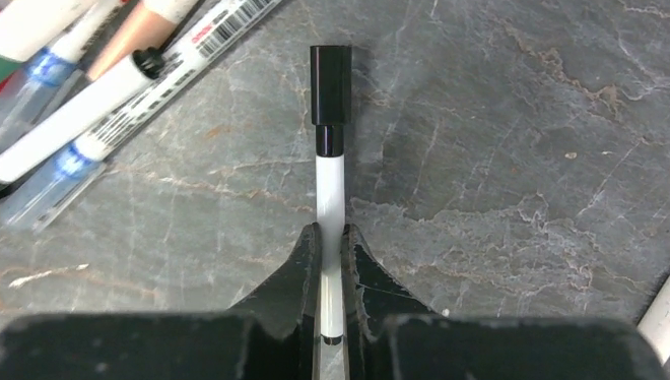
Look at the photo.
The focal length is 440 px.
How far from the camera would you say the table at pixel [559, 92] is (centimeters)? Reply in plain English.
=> Measured from the camera, the table at pixel [559, 92] is 14.3 centimeters away.
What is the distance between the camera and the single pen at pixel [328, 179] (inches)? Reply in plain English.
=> The distance from the camera to the single pen at pixel [328, 179] is 5.4 inches.
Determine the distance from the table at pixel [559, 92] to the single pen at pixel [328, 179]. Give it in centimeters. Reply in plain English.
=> The direct distance between the table at pixel [559, 92] and the single pen at pixel [328, 179] works out to 8.2 centimeters.
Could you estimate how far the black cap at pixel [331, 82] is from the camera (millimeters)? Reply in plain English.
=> The depth of the black cap at pixel [331, 82] is 127 millimeters.
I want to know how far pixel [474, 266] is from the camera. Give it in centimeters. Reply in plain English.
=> The distance between the lens and pixel [474, 266] is 16.4 centimeters.
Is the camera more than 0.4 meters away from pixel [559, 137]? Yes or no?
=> no
